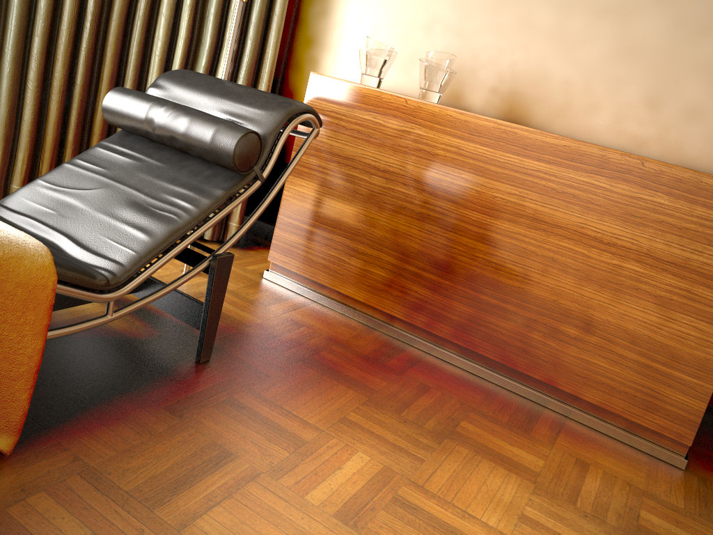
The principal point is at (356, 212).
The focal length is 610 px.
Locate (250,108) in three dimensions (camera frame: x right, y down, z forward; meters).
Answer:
(-0.33, -0.32, 1.89)

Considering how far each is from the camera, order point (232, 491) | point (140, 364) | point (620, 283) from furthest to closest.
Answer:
point (620, 283) → point (140, 364) → point (232, 491)

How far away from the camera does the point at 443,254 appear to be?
2244mm

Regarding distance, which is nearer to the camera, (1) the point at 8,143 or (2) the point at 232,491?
(2) the point at 232,491

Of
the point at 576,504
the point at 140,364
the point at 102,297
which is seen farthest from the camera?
the point at 140,364

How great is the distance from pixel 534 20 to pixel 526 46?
0.34ft

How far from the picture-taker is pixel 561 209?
203cm

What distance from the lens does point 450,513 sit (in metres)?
1.44

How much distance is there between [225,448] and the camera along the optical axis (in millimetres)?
1465

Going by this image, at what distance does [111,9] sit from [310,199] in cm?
121

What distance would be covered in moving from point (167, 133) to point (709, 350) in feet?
5.75

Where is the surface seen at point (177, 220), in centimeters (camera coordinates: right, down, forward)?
(-48, 2, 164)

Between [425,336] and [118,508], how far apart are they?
4.42 feet

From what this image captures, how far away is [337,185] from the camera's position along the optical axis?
244 cm

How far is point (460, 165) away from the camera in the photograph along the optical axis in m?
2.19

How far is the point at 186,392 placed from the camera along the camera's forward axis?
1652 mm

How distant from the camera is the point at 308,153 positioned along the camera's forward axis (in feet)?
8.19

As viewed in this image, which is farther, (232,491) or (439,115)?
(439,115)

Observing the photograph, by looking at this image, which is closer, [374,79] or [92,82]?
[374,79]

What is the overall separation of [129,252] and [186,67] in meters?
1.48

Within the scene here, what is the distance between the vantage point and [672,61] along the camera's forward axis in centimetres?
224

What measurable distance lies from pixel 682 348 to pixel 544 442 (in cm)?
51

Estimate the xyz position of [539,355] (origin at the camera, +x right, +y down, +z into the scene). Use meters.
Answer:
(0.63, 0.49, 2.10)
